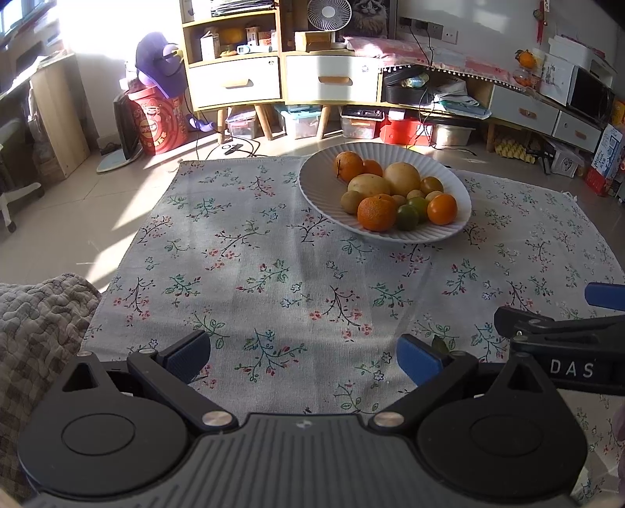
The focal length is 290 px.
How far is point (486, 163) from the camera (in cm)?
109.3
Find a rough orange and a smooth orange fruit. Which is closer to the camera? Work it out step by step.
Rough orange: at (348, 163), depth ≈ 33.3 cm
Smooth orange fruit: at (376, 212), depth ≈ 25.9 cm
Compare the depths: 25.9 < 33.3
Closer: smooth orange fruit
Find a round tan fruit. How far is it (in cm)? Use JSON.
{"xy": [402, 175], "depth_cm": 32.6}
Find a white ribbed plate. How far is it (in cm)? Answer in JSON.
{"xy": [322, 189], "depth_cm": 33.0}
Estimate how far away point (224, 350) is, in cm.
22.6
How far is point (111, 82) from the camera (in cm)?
110.2
